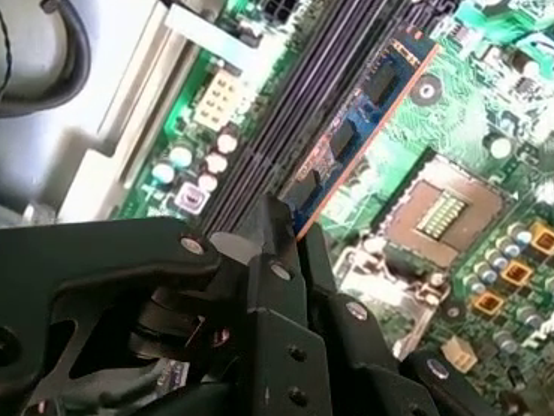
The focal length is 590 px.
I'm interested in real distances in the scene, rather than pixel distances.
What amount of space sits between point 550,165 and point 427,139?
53 millimetres

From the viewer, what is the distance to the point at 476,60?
22.5 cm

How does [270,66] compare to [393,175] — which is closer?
[270,66]

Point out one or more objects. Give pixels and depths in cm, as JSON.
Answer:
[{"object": "ram", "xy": [372, 105], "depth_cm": 14.2}]

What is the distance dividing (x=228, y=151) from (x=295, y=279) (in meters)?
0.110

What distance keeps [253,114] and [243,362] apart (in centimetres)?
14.8

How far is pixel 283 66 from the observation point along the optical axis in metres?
0.220

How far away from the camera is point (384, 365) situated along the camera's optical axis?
4.27 inches

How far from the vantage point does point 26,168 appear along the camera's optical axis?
0.810 ft

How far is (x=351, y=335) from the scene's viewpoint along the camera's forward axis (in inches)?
4.45

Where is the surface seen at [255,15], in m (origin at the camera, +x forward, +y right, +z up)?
(0.212, -0.008, 0.067)

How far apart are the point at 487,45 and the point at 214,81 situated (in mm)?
100

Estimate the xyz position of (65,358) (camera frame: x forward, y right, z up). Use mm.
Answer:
(91, -33, -24)

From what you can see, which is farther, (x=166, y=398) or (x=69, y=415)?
(x=69, y=415)

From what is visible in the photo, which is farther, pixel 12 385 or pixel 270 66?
pixel 270 66

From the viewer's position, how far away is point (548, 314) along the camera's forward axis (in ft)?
0.915

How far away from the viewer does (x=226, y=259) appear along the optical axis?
4.84 inches

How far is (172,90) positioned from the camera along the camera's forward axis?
23.2cm
